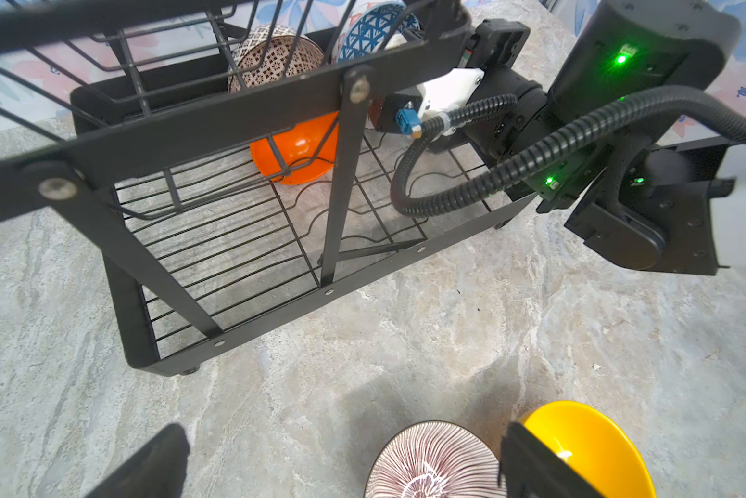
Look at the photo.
- For a person standing where the camera is and facing the same way, which hand, right or left, is nearer to the yellow bowl at (571, 426)?
[a] left
[b] right
- [b]
- With col = int(2 * x / width), which index would the dish rack at (228, 250) get, column 1 or column 0?
[a] column 1
[b] column 0
- [b]
